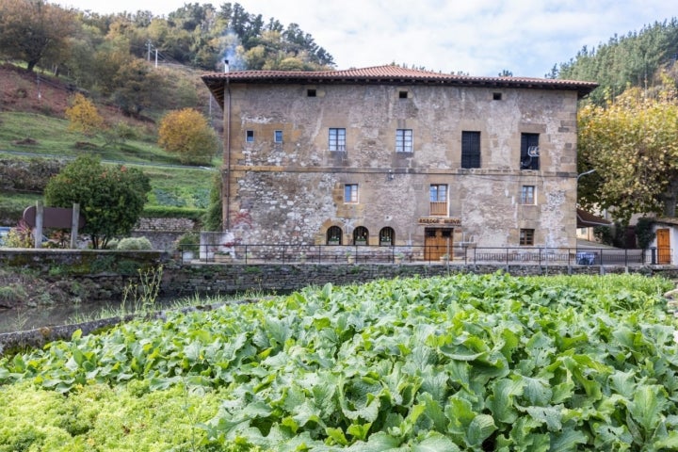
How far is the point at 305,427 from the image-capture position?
101 inches

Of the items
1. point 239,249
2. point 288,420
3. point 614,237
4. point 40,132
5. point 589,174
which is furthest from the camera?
point 40,132

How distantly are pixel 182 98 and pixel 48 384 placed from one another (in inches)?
2779

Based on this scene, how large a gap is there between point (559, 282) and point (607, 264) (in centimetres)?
1524

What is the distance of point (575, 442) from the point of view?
2361 millimetres

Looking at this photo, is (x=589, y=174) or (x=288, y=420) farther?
(x=589, y=174)

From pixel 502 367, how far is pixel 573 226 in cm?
2537

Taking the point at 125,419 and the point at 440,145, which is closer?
the point at 125,419

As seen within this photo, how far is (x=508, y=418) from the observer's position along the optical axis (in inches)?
96.3

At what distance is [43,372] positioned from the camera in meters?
4.48

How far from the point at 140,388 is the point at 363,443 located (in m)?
2.33

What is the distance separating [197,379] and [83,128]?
49.5 m

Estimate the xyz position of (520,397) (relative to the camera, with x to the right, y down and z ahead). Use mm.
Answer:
(964, 914, 2648)

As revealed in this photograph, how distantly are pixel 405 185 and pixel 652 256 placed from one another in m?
12.5

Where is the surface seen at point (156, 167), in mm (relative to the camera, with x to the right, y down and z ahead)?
(-16473, -5321, 45031)

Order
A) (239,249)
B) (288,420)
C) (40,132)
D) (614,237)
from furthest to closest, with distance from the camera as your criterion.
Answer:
(40,132) > (614,237) > (239,249) > (288,420)

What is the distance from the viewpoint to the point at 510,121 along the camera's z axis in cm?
2583

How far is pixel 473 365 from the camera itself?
2887mm

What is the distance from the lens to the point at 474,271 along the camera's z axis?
835 inches

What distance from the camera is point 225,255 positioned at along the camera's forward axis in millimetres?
23516

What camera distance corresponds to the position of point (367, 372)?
2803mm

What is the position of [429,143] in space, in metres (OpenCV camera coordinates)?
(4.67, -4.24, 25.61)
